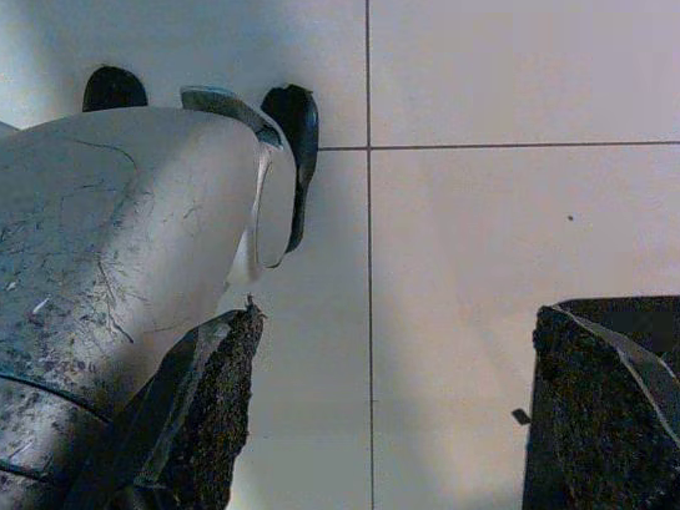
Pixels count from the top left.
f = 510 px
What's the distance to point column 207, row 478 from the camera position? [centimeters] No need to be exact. Roughly 8 cm.
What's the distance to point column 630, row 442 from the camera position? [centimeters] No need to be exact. Roughly 8 cm.
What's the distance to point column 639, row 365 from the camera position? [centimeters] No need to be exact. Roughly 8 cm.
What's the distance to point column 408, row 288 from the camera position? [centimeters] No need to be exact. Roughly 67 cm.
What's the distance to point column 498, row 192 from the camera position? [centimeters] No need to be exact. Roughly 64 cm.
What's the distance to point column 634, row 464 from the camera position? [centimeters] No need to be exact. Roughly 7 cm.
